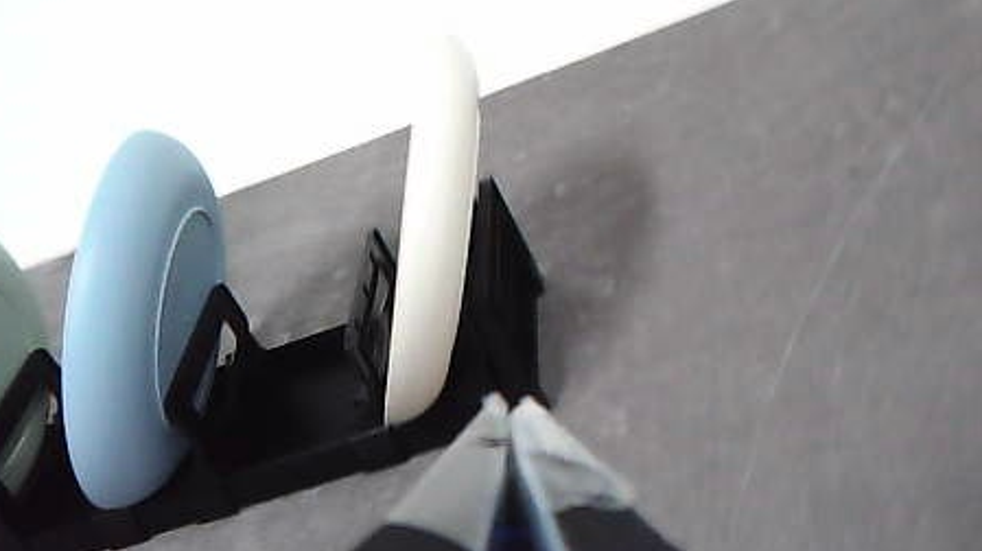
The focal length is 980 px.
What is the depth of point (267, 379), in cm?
59.8
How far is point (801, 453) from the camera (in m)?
0.411
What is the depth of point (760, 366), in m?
0.459
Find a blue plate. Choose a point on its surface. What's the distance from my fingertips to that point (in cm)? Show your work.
Where the fingertips would meet: at (510, 432), depth ≈ 13.4 cm
Blue plate: at (147, 267), depth ≈ 45.5 cm
Forward = object depth − fingertip depth = 45.5 − 13.4 = 32.1 cm
Right of the fingertips ≈ -16.7 cm
Down from the fingertips ≈ -1.4 cm
Total distance = √(forward² + right² + down²) = √(32.1² + (-16.7)² + (-1.4)²) = 36.2 cm
